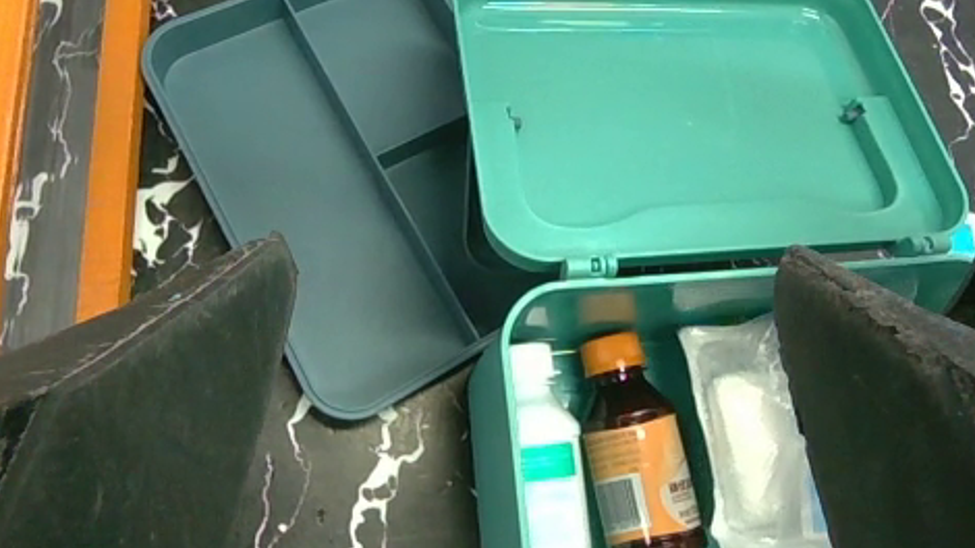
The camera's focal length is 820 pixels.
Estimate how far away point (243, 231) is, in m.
0.393
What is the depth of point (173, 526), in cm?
10.3
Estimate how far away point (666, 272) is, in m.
0.327
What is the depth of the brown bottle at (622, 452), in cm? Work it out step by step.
Physical span ≈ 4.3 cm
Edge pixels: (586, 461), (681, 438)
Span in the image = √((681 − 586)² + (461 − 438)²) = 98 px
Depth = focal length × physical span ÷ span in the image = 820 × 4.3 ÷ 98 = 36.0 cm
